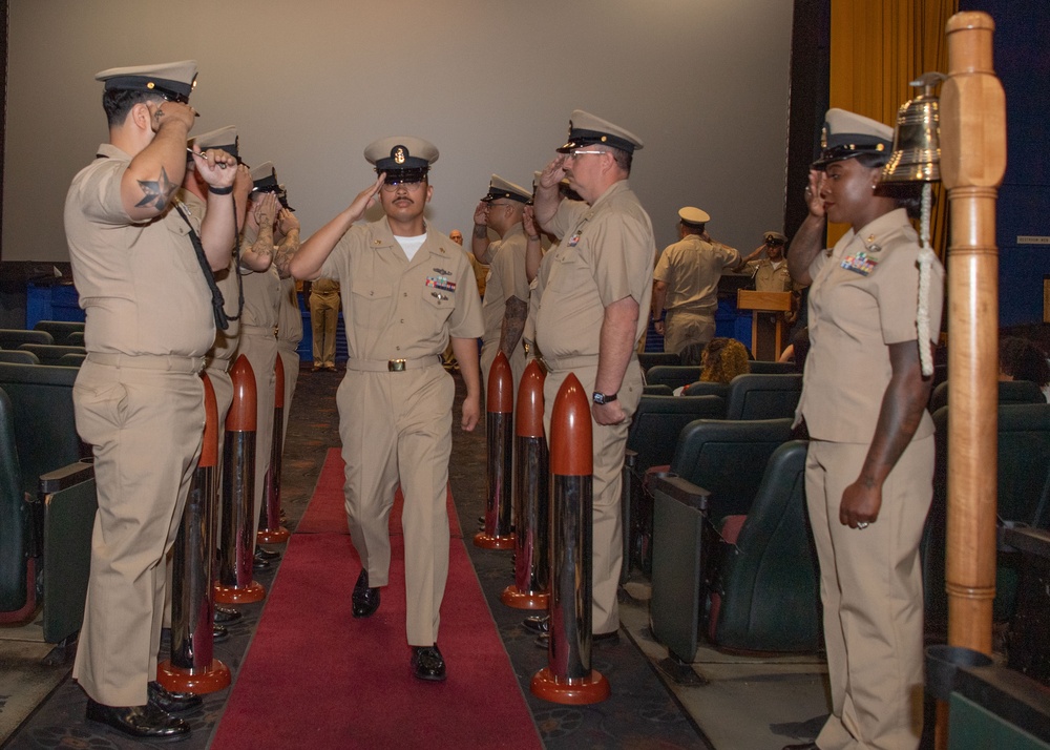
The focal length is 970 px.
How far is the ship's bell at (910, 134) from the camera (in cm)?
145.9
